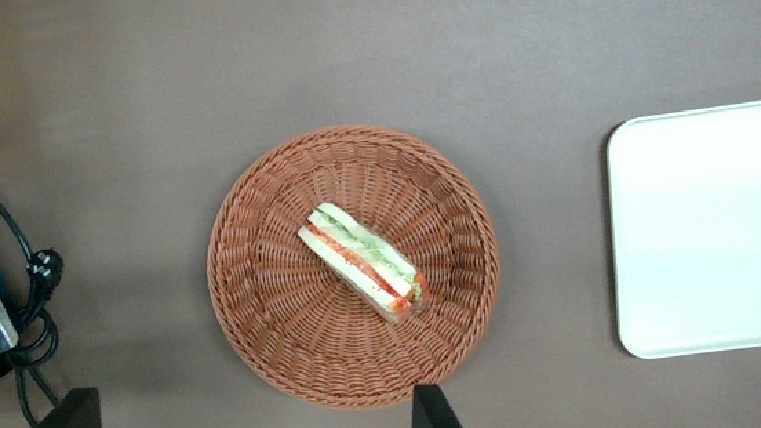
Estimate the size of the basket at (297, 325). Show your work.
True size ≈ 29.2 cm
Opposite edges: (208, 267), (498, 267)
Size in pixels = 498 - 208 = 290 px
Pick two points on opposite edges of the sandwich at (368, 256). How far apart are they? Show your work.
True size ≈ 5.1 cm
Opposite edges: (346, 281), (384, 240)
Size in pixels = √((384 - 346)² + (281 - 240)²) = 56 px
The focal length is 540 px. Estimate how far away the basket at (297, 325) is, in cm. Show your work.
Distance from the camera = focal length · true size / size in pixels = 540 · 29.2 / 290 = 54.4 cm
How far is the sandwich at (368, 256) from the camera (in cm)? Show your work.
Distance from the camera = focal length · true size / size in pixels = 540 · 5.1 / 56 = 49.2 cm
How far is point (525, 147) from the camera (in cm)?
57.1
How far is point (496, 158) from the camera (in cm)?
57.4
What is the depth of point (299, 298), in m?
0.591
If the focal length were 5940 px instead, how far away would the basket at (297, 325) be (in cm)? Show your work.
Distance from the camera = focal length · true size / size in pixels = 5940 · 29.2 / 290 = 598.1 cm
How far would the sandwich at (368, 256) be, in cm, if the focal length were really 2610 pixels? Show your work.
Distance from the camera = focal length · true size / size in pixels = 2610 · 5.1 / 56 = 237.7 cm
